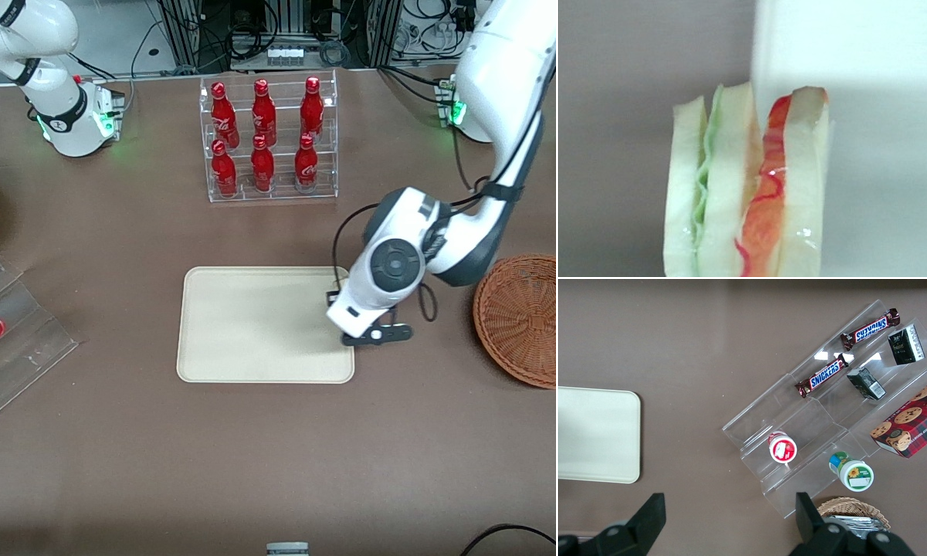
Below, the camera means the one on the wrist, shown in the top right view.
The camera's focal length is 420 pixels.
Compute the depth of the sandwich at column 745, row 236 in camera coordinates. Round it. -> Approximately 11cm
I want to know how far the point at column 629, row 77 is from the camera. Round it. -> Approximately 24cm
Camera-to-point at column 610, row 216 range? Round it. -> Approximately 26cm
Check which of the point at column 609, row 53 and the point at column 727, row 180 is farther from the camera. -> The point at column 609, row 53
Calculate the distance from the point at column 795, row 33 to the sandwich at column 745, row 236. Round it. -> Approximately 14cm
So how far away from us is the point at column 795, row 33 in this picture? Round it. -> Approximately 22cm
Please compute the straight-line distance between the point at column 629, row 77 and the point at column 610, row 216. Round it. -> Approximately 9cm
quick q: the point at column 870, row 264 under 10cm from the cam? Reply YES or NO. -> NO
